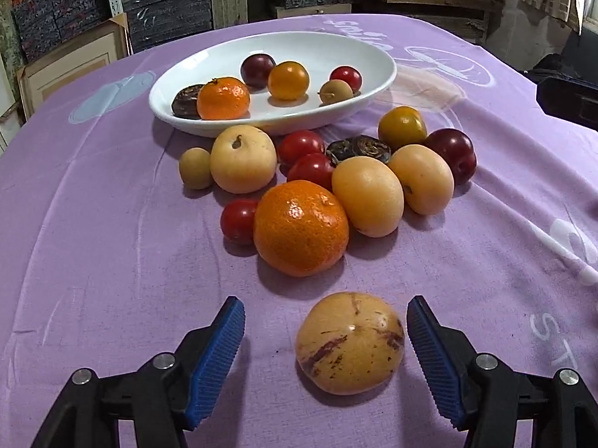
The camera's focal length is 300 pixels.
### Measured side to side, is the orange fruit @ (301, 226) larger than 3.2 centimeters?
Yes.

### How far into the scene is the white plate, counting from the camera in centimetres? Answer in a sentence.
Its depth is about 35.0 centimeters.

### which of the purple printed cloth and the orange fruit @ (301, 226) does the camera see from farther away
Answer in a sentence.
My answer is the purple printed cloth.

